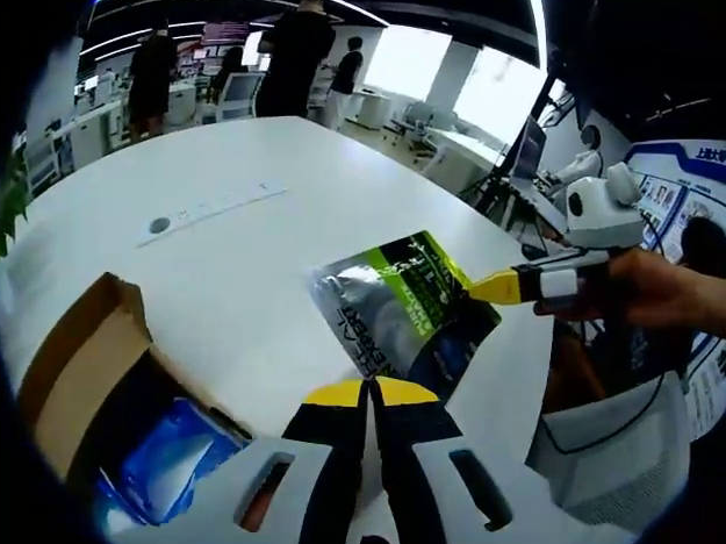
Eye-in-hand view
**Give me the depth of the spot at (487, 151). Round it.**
~2.15 m.

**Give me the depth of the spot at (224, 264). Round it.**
~0.28 m.

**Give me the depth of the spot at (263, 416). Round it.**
~0.18 m.

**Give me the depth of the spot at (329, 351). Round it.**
~0.25 m.

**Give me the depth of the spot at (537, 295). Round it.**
~0.16 m.

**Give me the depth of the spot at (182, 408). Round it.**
~0.12 m.

